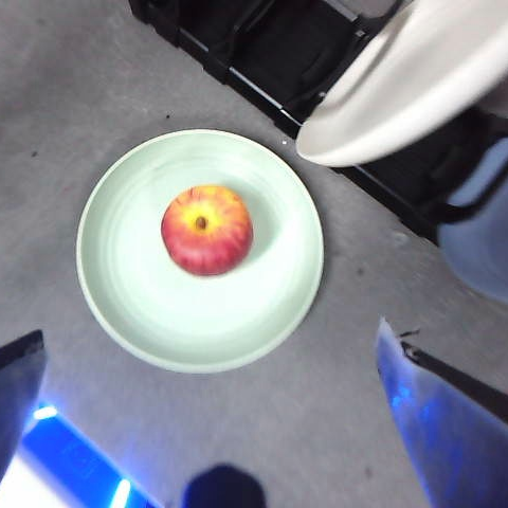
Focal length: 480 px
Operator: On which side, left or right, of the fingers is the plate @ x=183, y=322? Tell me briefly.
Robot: From what I can see, left.
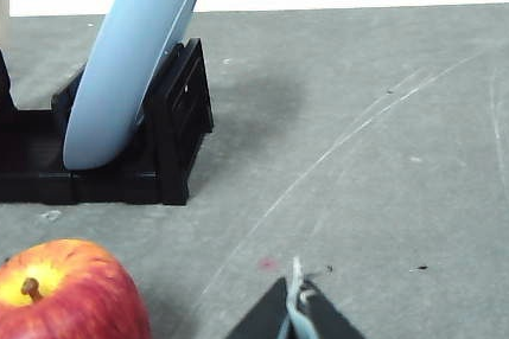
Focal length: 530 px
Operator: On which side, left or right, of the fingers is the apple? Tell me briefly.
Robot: From what I can see, left.
